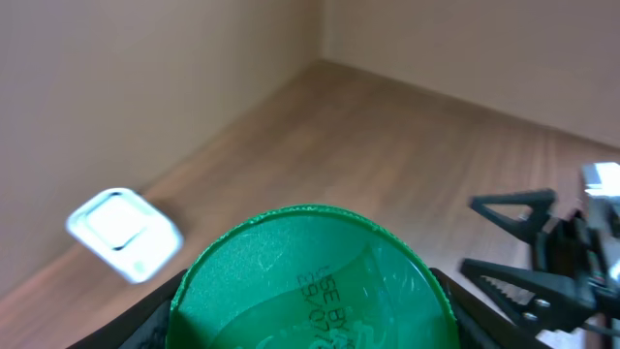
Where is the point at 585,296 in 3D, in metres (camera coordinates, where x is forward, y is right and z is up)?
(0.228, 0.201, -0.088)

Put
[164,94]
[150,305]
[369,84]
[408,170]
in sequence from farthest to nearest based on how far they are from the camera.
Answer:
[369,84]
[408,170]
[164,94]
[150,305]

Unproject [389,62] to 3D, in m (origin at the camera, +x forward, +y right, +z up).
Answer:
(0.873, 0.221, 0.315)

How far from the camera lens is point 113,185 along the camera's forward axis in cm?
54.1

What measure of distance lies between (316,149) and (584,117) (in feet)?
2.034

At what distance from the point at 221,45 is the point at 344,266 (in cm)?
62.8

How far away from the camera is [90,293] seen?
46.3 cm

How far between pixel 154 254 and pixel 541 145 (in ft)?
2.626

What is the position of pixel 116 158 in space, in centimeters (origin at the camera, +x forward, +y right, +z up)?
(52.3, -32.5, 2.8)

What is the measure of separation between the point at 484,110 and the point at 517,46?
156mm

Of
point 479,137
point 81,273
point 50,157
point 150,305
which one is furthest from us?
point 479,137

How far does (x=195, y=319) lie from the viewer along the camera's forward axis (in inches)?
2.98

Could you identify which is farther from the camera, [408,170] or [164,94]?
[408,170]

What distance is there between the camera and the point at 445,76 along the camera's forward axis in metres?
0.818

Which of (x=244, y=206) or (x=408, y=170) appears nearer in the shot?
(x=244, y=206)

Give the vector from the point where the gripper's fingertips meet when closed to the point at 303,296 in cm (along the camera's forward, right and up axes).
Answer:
(-2.0, -0.1, 0.5)

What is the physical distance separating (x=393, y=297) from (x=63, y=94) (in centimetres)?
51.2

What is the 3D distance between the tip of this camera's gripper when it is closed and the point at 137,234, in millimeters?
446

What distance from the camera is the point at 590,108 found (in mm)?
696

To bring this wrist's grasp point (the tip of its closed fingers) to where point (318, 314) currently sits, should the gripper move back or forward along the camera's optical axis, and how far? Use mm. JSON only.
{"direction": "back", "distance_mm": 21}

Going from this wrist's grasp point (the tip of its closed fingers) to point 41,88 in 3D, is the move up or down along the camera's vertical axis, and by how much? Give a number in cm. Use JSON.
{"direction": "up", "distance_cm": 14.4}

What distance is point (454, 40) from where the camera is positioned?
75.7 centimetres

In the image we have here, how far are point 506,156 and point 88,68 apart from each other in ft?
2.528

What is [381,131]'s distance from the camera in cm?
72.5

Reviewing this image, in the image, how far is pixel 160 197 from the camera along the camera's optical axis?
1.934 ft

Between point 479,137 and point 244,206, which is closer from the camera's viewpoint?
point 244,206

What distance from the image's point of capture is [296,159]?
2.165 ft
